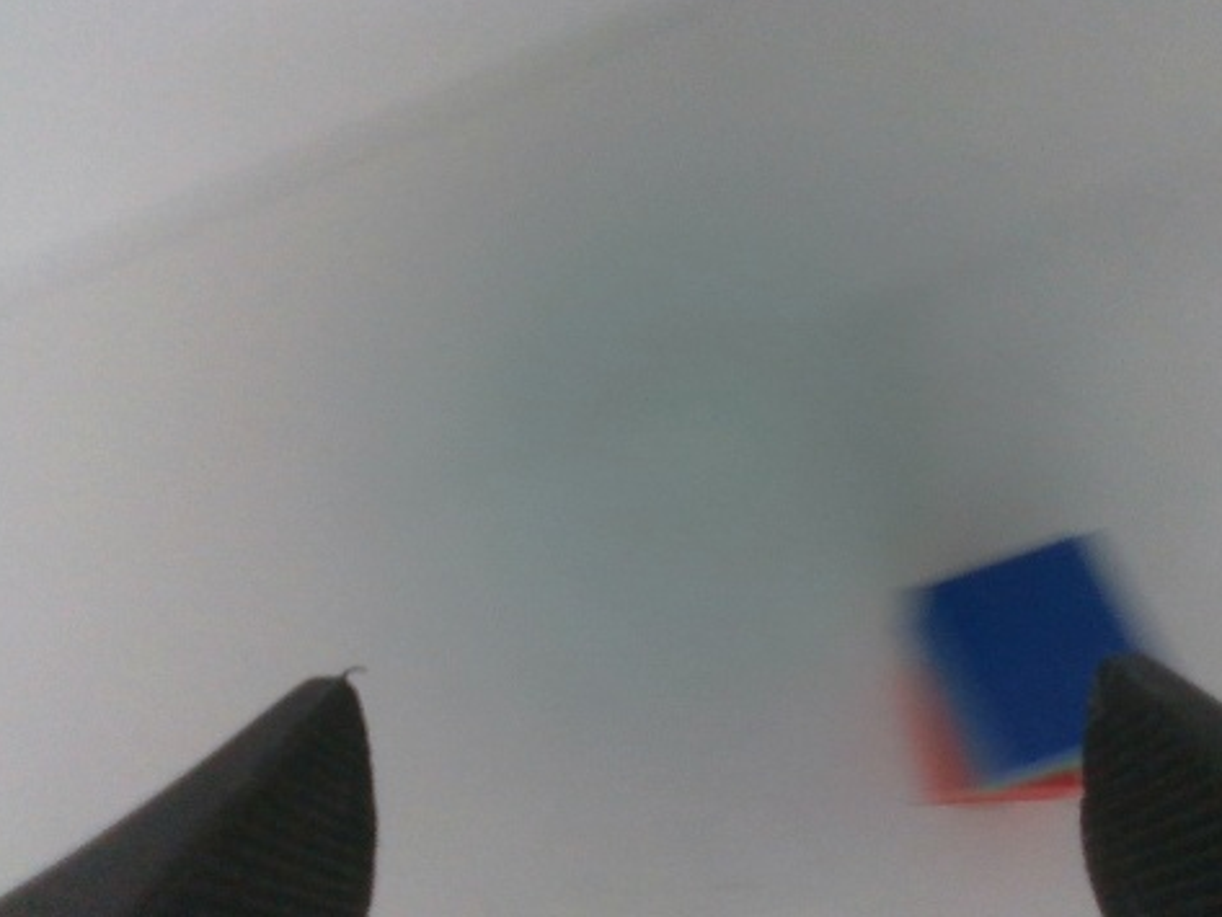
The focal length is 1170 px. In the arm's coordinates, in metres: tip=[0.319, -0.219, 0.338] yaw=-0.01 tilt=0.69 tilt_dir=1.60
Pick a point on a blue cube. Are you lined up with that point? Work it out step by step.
Blue cube: at (1026, 657)
Going straight down, the gripper lands at: (747, 822)
Error right in the picture ≈ 0.070 m
Error up in the picture ≈ 0.033 m
Picture right, in the arm's axes = (cos(yaw), sin(yaw)) = (cos(-0.01), sin(-0.01)) = (1.000, -0.010)
Picture up, in the arm's axes = (-sin(yaw), cos(yaw)) = (0.010, 1.000)
Move = error right × picture right + error up × picture up = 0.070 × (1.000, -0.010) + 0.033 × (0.010, 1.000) = (0.070, 0.032) m
Goal = tip + move = (0.319, -0.219) + (0.070, 0.032) = (0.389, -0.187) m
Length of the move = √(0.070² + 0.032²) = 0.077 m
Lined up (within 0.02 m)? 0.077 ≥ 0.02, so no
